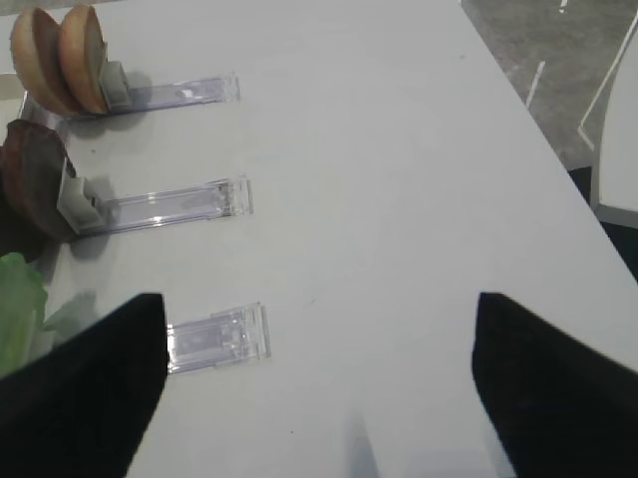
the meat patties at (29, 179) distance from viewpoint: 13.0 inches
distance point (325, 415) to the meat patties at (29, 179): 9.8 inches
range offset point (72, 62) behind point (305, 379): 4.1 inches
sensor-to-point (127, 193) distance: 16.4 inches
point (182, 445)/point (234, 173) farther from lens: point (234, 173)
